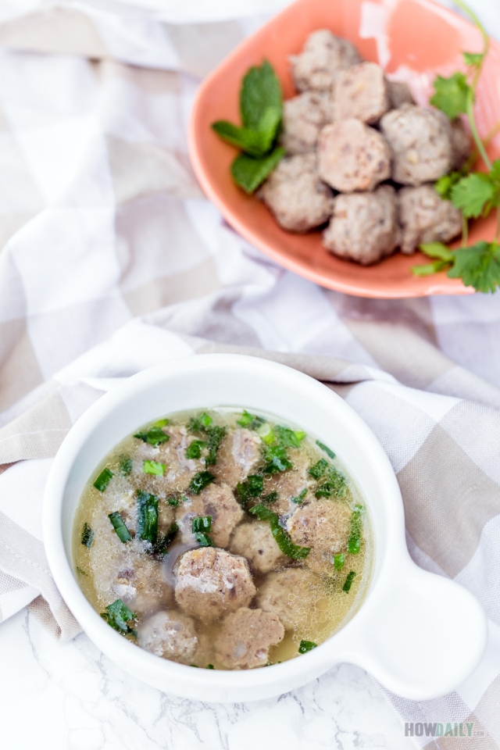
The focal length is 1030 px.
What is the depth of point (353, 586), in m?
0.393
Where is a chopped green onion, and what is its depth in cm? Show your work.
Location: (280, 533)
Endpoints: (255, 505), (302, 559)
Apparent size = √((302 - 255)² + (559 - 505)²) = 72 px
Actual size ≈ 2.8 cm
Depth = focal length · actual size / apparent size = 1030 · 2.8 / 72 = 40.1 cm
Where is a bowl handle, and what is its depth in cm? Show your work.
Location: (419, 633)
Endpoints: (347, 660), (483, 612)
Apparent size = √((483 - 347)² + (660 - 612)²) = 144 px
Actual size ≈ 4.9 cm
Depth = focal length · actual size / apparent size = 1030 · 4.9 / 144 = 35.0 cm
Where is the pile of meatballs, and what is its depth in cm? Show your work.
Location: (362, 158)
Endpoints: (305, 43), (411, 251)
Apparent size = √((411 - 305)² + (251 - 43)²) = 233 px
Actual size ≈ 11.4 cm
Depth = focal length · actual size / apparent size = 1030 · 11.4 / 233 = 50.4 cm
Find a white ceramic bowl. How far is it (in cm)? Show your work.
Location: (397, 598)
Endpoints: (87, 411), (472, 670)
Apparent size = √((472 - 87)² + (670 - 411)²) = 464 px
Actual size ≈ 16.0 cm
Depth = focal length · actual size / apparent size = 1030 · 16.0 / 464 = 35.5 cm
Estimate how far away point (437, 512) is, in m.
0.437
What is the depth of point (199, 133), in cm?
50.3
